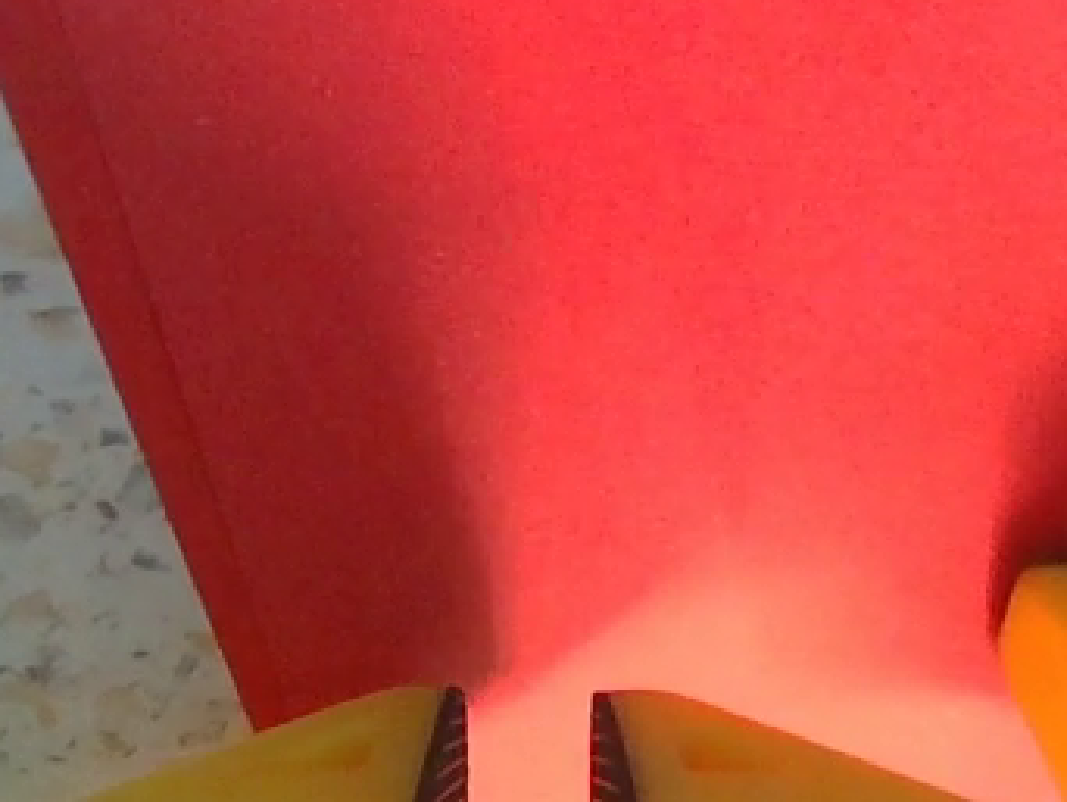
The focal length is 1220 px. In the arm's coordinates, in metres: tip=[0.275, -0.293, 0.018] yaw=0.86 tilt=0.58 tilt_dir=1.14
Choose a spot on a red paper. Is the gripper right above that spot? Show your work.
Red paper: at (619, 35)
Where the gripper would land: (492, 709)
Offset right in the image ~ 0.009 m
Offset up in the image ~ 0.053 m
Image right, in the arm's axes = (cos(yaw), sin(yaw)) = (cos(0.86), sin(0.86)) = (0.652, 0.758)
Image up, in the arm's axes = (-sin(yaw), cos(yaw)) = (-0.758, 0.652)
Move = offset right * image right + offset up * image up = 0.009 * (0.652, 0.758) + 0.053 * (-0.758, 0.652) = (-0.034, 0.041) m
New position = tip + move = (0.275, -0.293) + (-0.034, 0.041) = (0.241, -0.252) m
Distance to move = sqrt((-0.034)**2 + 0.041**2) = 0.053 m
Lined up (within 0.02 m)? 0.053 >= 0.02, so no
